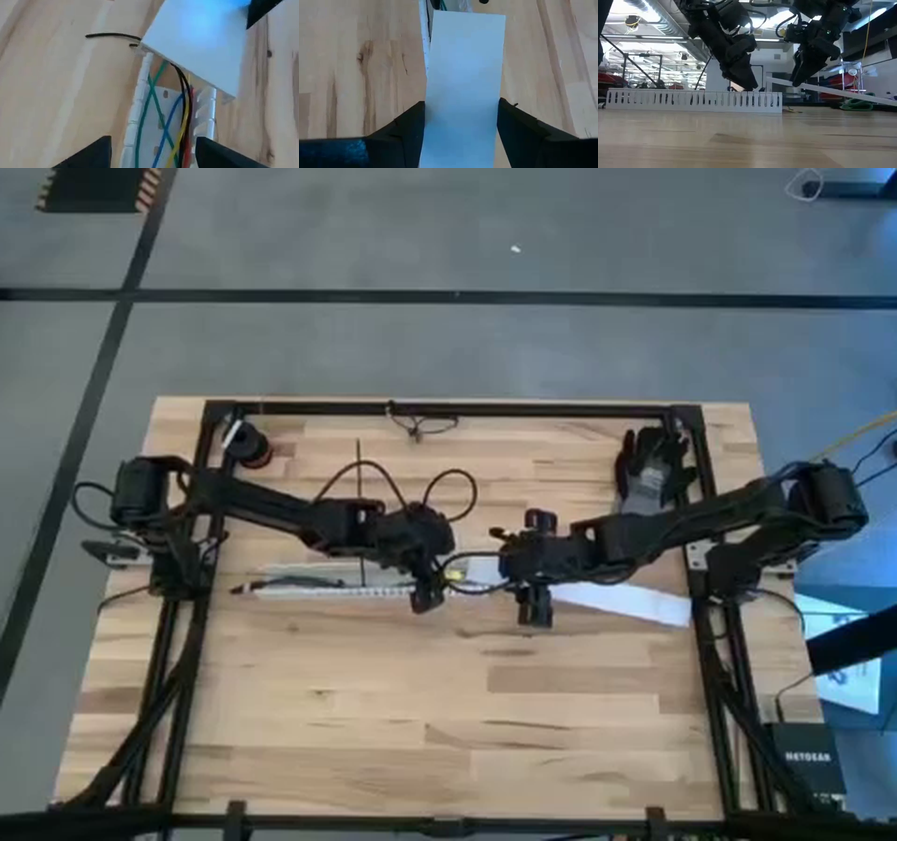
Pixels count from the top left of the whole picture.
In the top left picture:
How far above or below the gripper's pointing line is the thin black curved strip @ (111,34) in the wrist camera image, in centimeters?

Up: 5.7 centimeters

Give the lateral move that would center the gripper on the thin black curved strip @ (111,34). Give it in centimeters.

Left: 3.7 centimeters

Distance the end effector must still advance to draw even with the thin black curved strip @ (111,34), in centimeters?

About 13.2 centimeters

